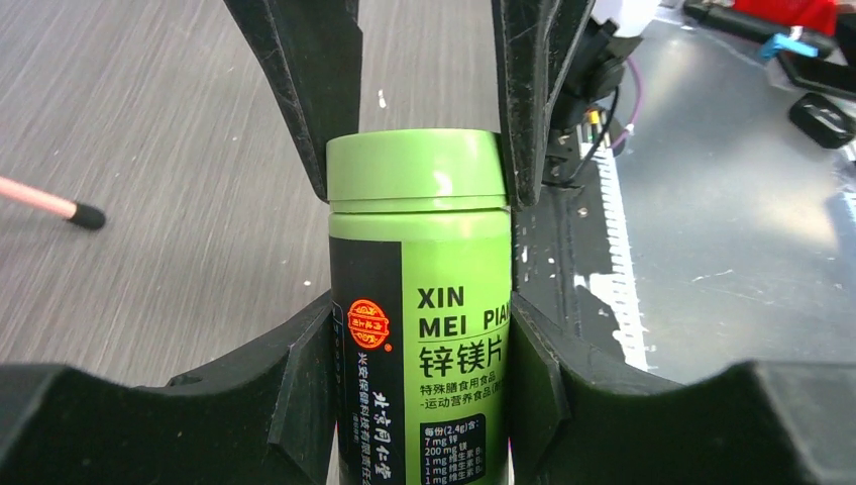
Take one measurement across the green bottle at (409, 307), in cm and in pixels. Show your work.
True span ≈ 4.4 cm
Edges: (333, 310), (509, 305)
Span in pixels = sqrt((509 - 333)^2 + (310 - 305)^2) = 176 px
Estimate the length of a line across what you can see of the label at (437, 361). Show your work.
True span ≈ 3.3 cm
Edges: (335, 361), (505, 361)
Span in pixels = 505 - 335 = 170 px
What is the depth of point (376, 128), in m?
0.480
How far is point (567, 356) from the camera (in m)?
0.084
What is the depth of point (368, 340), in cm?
9.6
